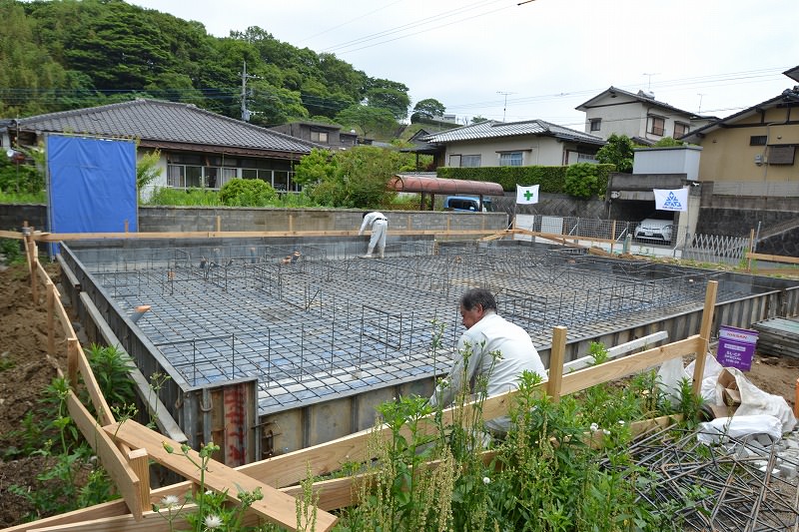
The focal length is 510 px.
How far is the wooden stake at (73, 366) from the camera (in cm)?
305.7
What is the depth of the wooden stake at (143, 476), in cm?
175.4
